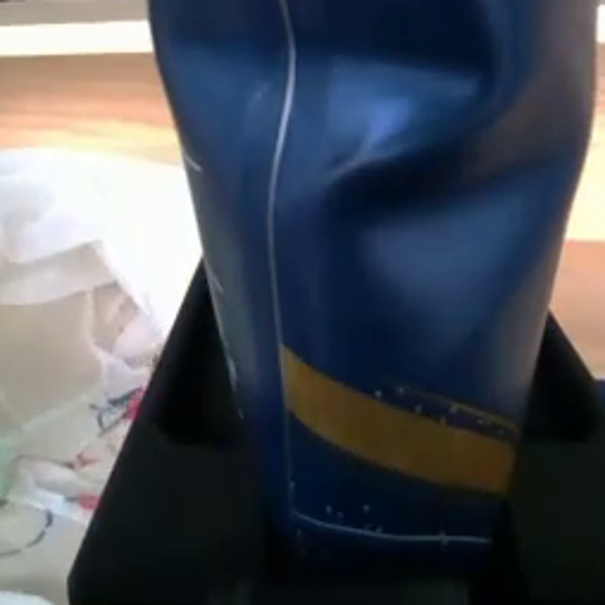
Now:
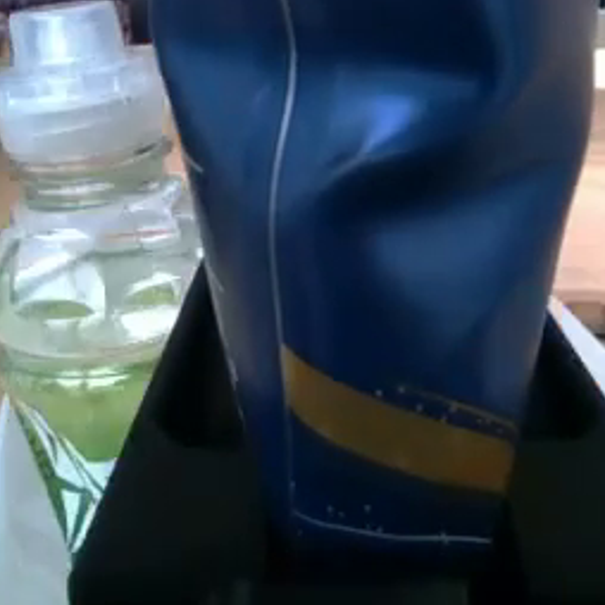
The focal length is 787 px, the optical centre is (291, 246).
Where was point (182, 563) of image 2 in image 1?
on the gripper
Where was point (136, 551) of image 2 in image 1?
on the gripper
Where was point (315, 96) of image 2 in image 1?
on the gripper
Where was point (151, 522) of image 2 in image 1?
on the gripper
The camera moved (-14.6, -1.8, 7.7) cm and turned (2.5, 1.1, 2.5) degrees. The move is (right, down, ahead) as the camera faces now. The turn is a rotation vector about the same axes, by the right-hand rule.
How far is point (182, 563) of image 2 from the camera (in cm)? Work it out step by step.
Same point in image 1: it moves with the camera, so can't triangulate
Estimated depth ~ 6.8 cm
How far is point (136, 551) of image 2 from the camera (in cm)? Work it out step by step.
Same point in image 1: it moves with the camera, so can't triangulate
Estimated depth ~ 6.9 cm
